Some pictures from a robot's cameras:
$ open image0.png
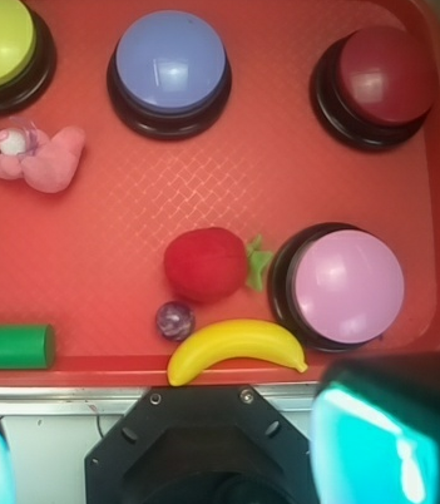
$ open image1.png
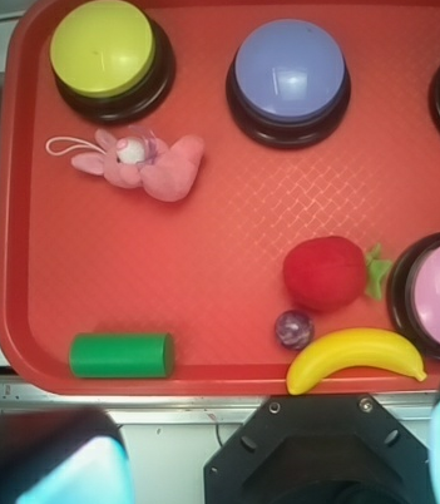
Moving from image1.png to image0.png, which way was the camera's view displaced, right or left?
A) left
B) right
B
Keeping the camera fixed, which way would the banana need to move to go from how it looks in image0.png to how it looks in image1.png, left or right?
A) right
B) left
A
